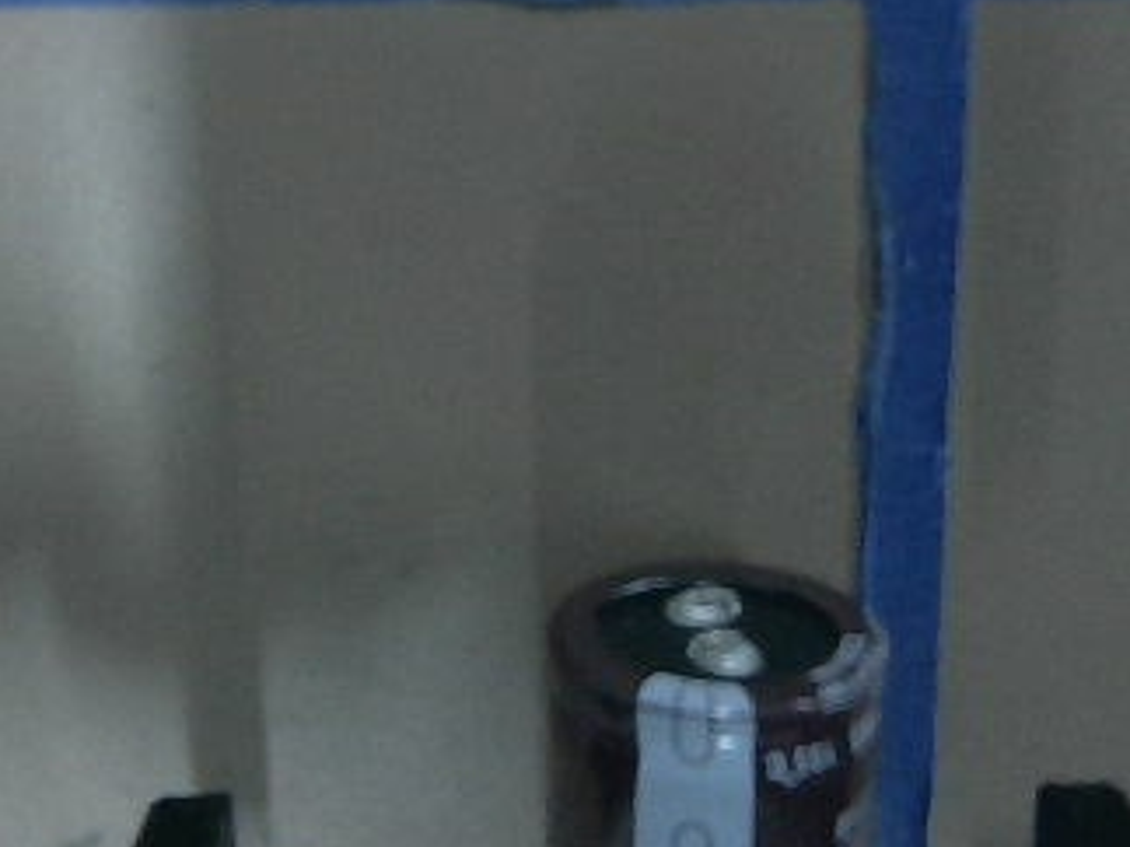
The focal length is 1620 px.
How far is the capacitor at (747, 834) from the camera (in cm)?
14.8
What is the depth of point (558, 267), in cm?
15.6
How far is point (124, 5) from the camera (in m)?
0.15
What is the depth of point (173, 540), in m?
0.16
